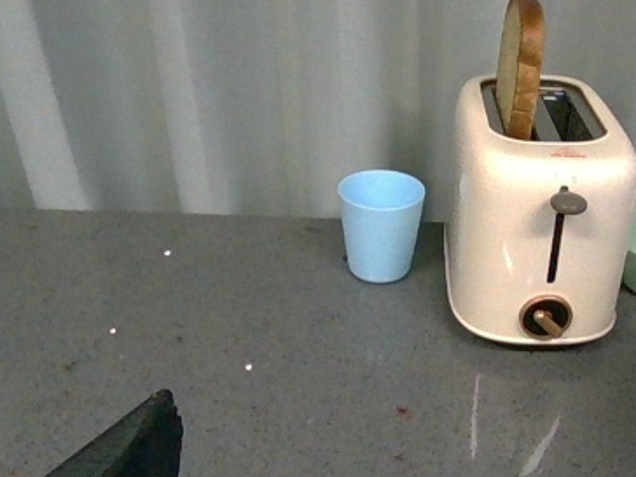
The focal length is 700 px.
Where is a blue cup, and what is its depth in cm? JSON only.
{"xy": [381, 200], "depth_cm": 65.0}
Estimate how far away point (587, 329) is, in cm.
54.6
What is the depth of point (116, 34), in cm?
67.4
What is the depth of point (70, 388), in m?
0.507
